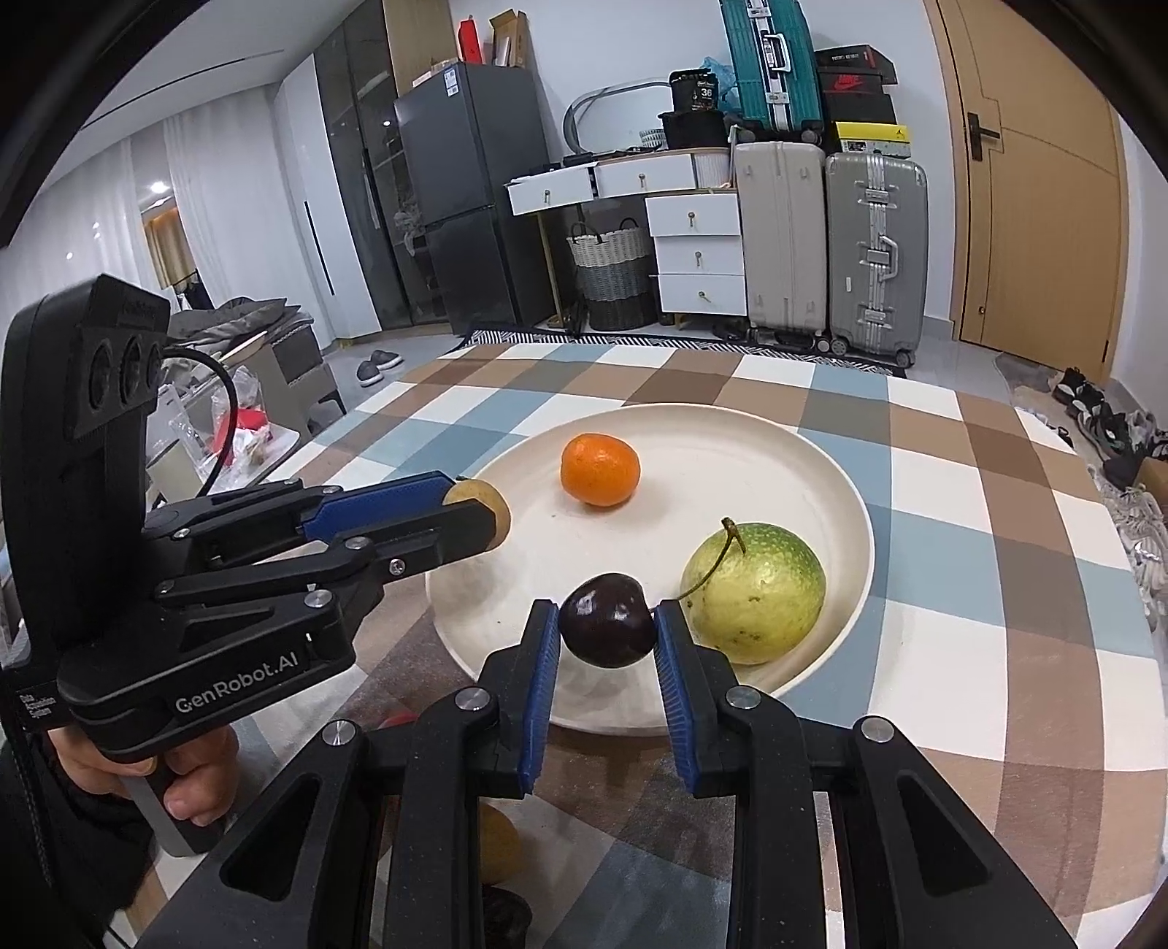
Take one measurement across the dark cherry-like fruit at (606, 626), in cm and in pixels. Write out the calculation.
Physical size ≈ 2.4 cm
Opposite edges: (589, 579), (622, 667)
Size in the image = √((622 - 589)² + (667 - 579)²) = 94 px
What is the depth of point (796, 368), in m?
0.331
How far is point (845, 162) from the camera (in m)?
0.906
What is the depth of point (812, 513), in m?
0.189
